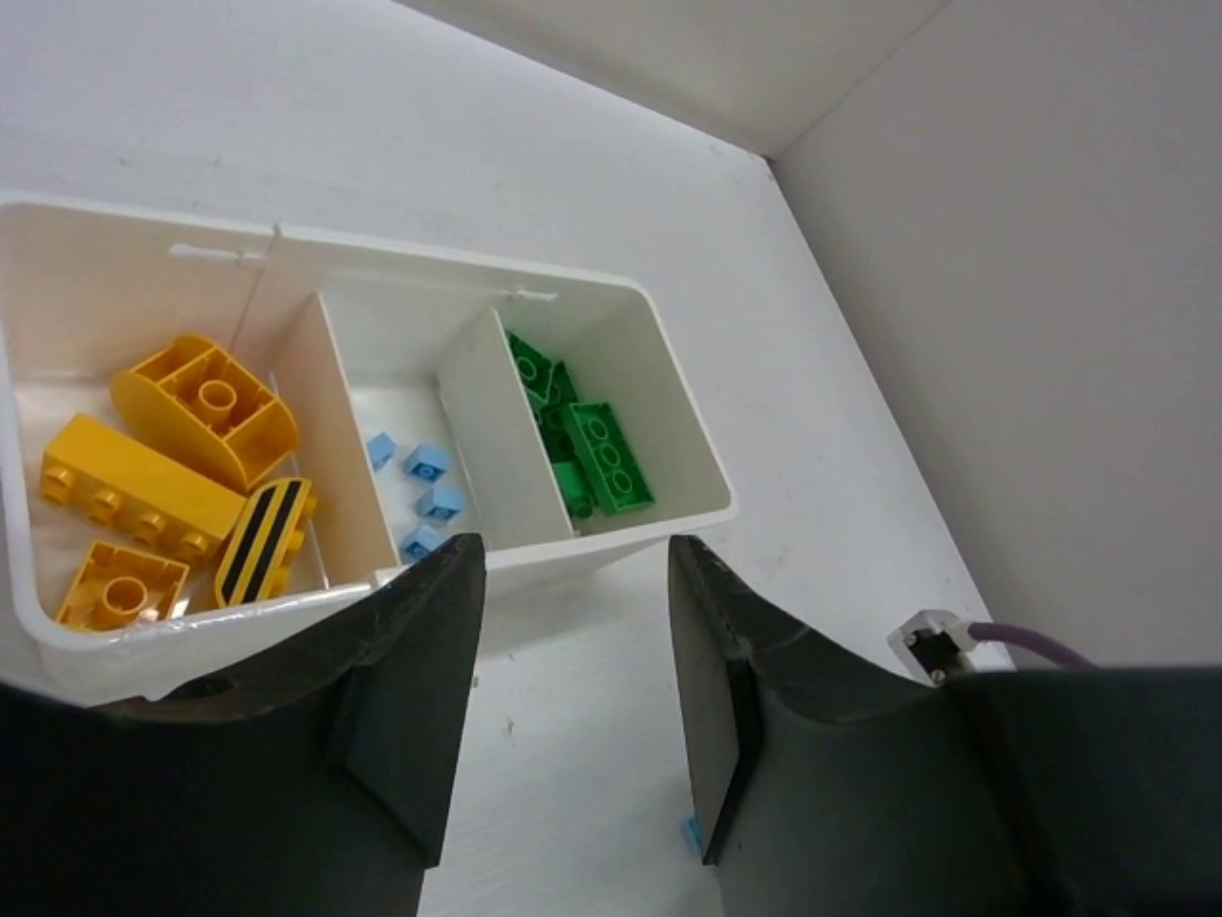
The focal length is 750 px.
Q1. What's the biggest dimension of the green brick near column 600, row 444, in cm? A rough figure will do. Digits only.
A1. 6

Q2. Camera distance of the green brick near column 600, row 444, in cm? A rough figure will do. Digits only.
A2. 41

